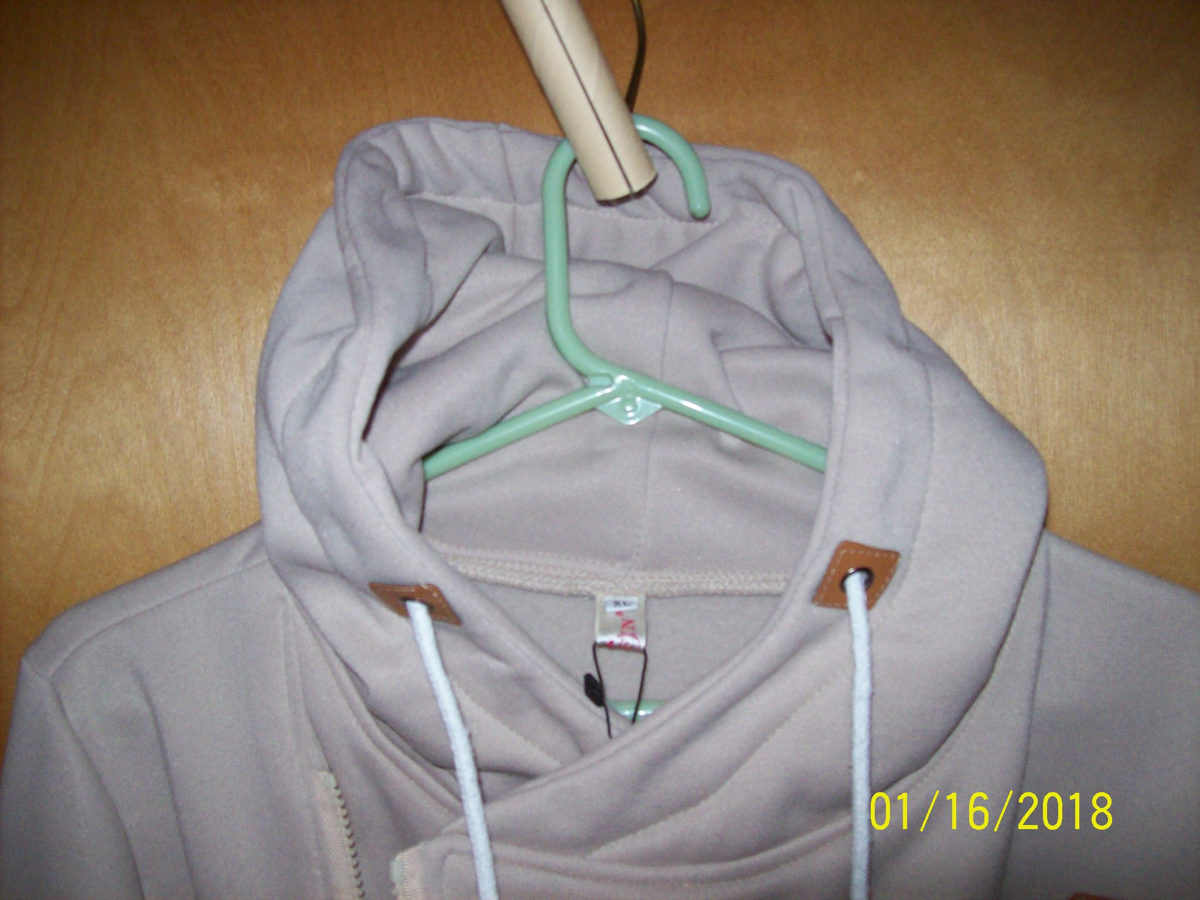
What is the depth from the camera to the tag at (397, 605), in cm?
45.5
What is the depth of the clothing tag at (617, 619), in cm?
49.5
